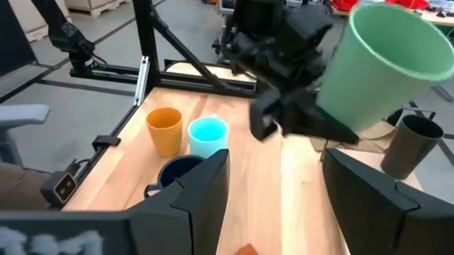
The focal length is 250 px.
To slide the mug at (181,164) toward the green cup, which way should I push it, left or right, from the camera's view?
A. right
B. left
A
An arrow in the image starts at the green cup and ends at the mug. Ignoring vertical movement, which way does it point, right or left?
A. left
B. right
A
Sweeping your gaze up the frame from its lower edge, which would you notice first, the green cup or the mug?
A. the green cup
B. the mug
B
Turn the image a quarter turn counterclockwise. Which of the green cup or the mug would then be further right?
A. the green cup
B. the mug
B
